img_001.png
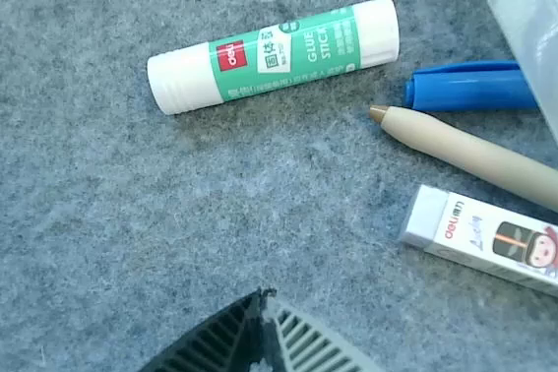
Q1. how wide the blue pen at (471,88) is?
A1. 0.016 m

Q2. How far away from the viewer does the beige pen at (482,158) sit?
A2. 0.142 m

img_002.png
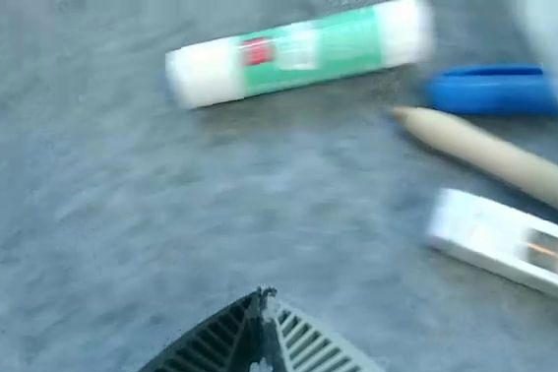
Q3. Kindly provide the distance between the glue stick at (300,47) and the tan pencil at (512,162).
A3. 0.079 m

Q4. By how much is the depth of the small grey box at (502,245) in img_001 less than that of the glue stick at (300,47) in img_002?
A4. 0.020 m

